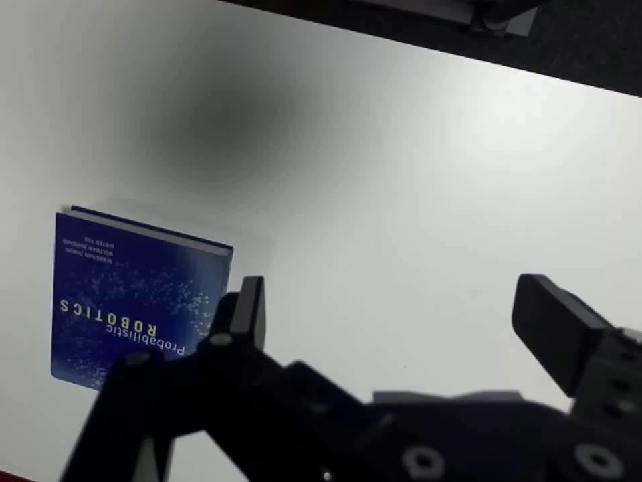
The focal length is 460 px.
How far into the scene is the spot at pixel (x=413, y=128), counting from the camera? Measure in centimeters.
47.9 cm
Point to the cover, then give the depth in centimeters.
(x=130, y=287), 53.4 cm
